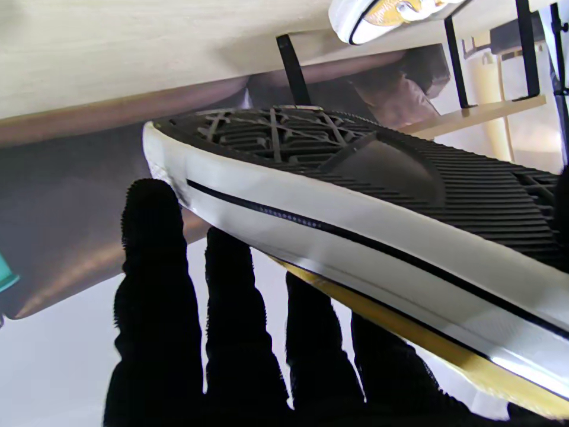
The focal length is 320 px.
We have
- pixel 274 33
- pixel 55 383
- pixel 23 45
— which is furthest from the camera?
pixel 55 383

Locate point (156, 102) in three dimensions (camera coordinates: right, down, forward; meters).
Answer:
(-0.183, -0.159, 0.475)

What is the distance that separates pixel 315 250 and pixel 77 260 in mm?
479

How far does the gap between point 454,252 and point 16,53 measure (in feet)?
1.02

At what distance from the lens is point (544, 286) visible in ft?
0.19

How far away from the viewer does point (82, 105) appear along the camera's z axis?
0.42 meters

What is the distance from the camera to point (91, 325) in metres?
0.47

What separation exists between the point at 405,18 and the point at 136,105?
1.221 ft

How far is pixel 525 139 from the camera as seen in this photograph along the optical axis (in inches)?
34.19

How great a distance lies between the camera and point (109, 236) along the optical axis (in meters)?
0.48

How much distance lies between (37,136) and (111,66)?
190 mm

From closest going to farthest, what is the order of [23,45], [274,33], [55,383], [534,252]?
[534,252] → [23,45] → [274,33] → [55,383]

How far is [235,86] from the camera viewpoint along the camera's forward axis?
20.64 inches

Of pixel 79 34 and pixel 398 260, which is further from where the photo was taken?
pixel 79 34

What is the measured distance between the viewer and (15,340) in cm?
42.5

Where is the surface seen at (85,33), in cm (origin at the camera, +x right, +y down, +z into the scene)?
(-14.4, -13.1, 24.2)

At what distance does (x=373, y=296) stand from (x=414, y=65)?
2.464ft

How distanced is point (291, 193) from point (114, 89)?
39.7cm

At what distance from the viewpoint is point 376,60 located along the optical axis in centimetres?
63.8

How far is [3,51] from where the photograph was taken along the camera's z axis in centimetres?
23.1

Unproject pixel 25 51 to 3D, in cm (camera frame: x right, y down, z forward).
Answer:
(-18.7, -11.7, 24.2)

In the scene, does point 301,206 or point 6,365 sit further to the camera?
point 6,365

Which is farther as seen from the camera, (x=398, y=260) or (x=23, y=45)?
(x=23, y=45)
